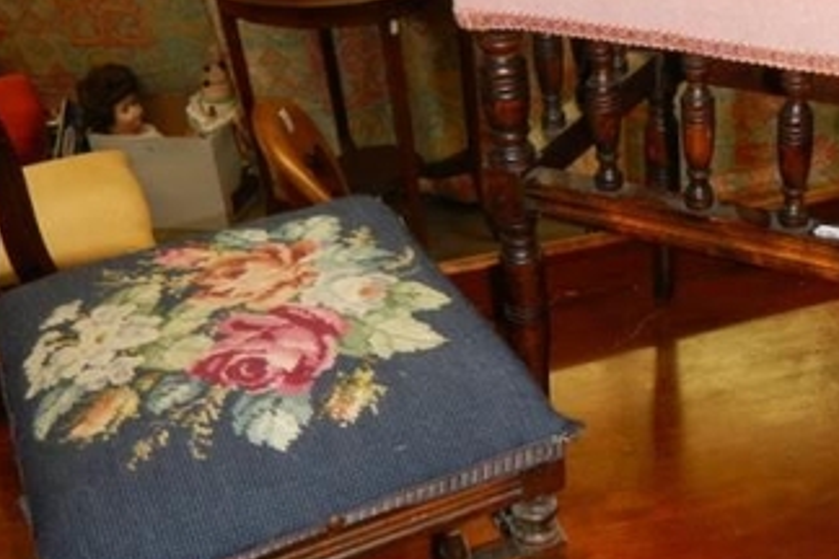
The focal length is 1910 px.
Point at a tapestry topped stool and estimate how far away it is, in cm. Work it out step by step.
Position in the image: (273, 461)
Endpoints: (24, 482), (573, 430)
Apparent size = √((573 - 24)² + (482 - 430)²) = 551 px
Physical size ≈ 32.9 cm
Distance from the camera = focal length × physical size / apparent size = 1910 × 32.9 / 551 = 114.0 cm
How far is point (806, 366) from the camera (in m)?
1.424
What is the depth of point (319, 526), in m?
1.096
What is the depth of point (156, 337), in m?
1.186
